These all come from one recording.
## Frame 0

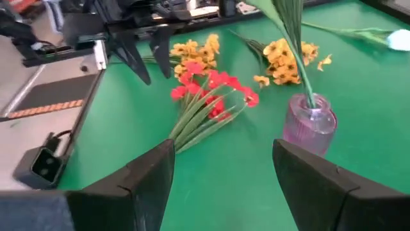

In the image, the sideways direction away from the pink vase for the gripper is left.
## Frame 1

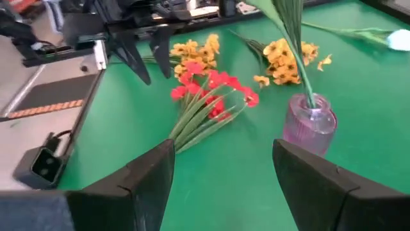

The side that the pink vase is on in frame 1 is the right.
